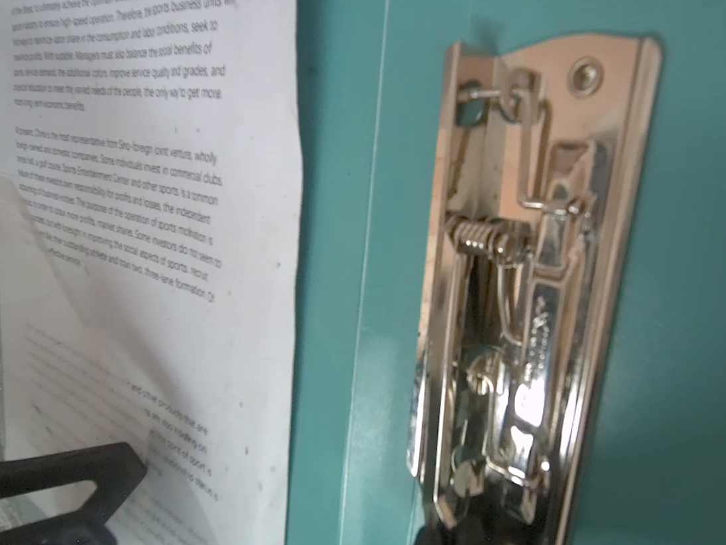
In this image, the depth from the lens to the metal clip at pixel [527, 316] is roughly 77 mm.
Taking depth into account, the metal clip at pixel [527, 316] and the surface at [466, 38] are 52 mm apart.
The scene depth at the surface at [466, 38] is 87 mm.
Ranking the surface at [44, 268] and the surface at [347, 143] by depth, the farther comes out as the surface at [44, 268].
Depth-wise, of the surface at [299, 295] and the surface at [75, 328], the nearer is the surface at [299, 295].
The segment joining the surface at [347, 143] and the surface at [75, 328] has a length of 157 mm.
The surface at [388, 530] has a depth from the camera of 107 mm.
